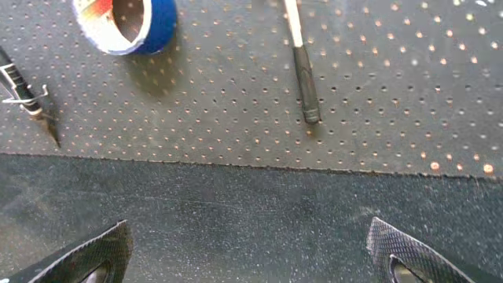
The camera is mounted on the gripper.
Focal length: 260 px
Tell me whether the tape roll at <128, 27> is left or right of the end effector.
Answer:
Left
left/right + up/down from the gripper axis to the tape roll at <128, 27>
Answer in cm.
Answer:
15.0 cm to the left, 5.2 cm up
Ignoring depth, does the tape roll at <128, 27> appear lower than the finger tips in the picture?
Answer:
No
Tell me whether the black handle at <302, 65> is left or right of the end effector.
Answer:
Right
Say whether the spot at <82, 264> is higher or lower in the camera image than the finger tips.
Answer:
Lower
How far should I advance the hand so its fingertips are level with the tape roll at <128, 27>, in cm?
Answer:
25.9 cm
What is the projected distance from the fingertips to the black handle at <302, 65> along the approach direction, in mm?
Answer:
208 mm
